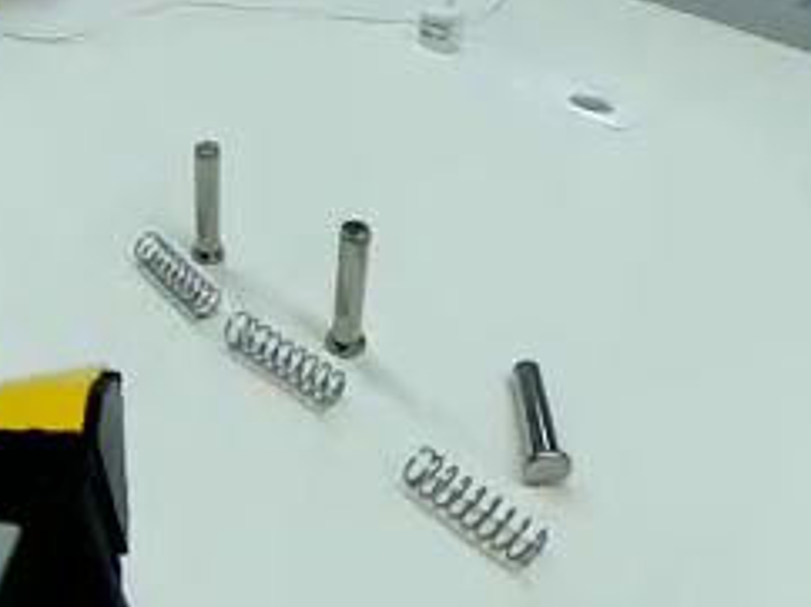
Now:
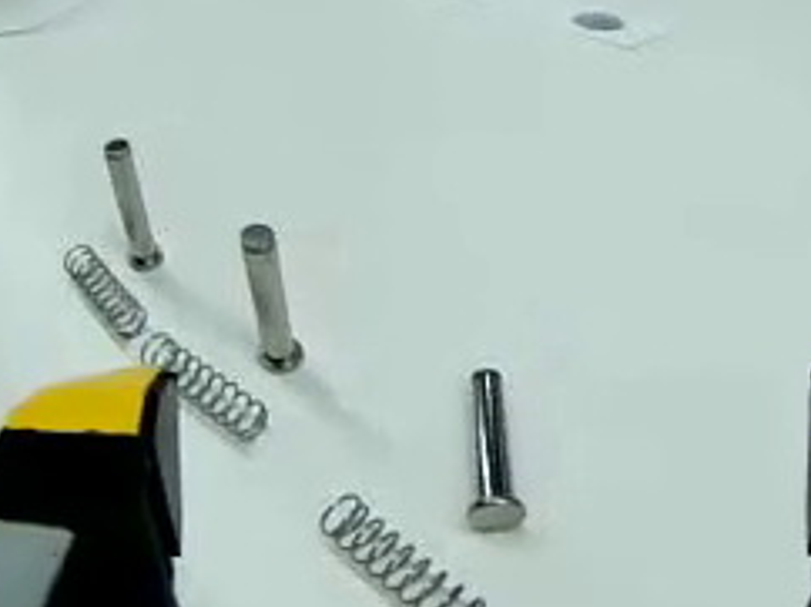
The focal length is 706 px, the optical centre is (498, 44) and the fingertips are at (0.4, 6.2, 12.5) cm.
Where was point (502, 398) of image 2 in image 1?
[542, 385]
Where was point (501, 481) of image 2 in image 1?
[552, 442]
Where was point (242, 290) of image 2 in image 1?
[326, 278]
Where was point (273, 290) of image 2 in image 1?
[354, 281]
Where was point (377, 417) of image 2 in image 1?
[433, 395]
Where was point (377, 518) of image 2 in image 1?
[452, 466]
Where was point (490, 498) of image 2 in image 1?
[543, 453]
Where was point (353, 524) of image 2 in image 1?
[432, 472]
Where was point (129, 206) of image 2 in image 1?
[204, 204]
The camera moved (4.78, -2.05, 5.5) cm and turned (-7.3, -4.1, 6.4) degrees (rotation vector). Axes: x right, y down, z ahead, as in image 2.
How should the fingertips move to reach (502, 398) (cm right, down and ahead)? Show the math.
In image 1: (542, 385)
Lens distortion: large, but it mostly cancels out here
With the camera's turn undone = (542, 385) rotated by (7.3, 4.1, -6.4) degrees = (621, 273)
Shift in y = 273 − 398 = -125 px
Pixels from centre = 273 − 44 = 229 px
Depth = (focal length × move down − pixels from centre × move ahead) / shift = (706 × (-2.05) − 229 × 5.5) / (-125) = (-1447.3 − 1259.5) / (-125) = -2706.8 / (-125) = 21.7 cm
Right of the camera ≈ 0.1 cm
Down from the camera ≈ 11.9 cm
From the fingertips = (right, down, depth) − fingertips = (0.1, 11.9, 21.7) − (0.4, 6.2, 12.5) = (-0.3, 5.7, 9.2) cm
Between the fingers? no
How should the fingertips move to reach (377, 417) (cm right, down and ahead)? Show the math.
In image 1: (433, 395)
Lens distortion: too large to triangulate
Estimated depth ≈ 20.8 cm
Right of the camera ≈ -4.0 cm
Down from the camera ≈ 12.3 cm
From the fingertips = (right, down, depth) − fingertips = (-4.0, 12.3, 20.8) − (0.4, 6.2, 12.5) = (-4.4, 6.1, 8.3) cm
Between the fingers? no
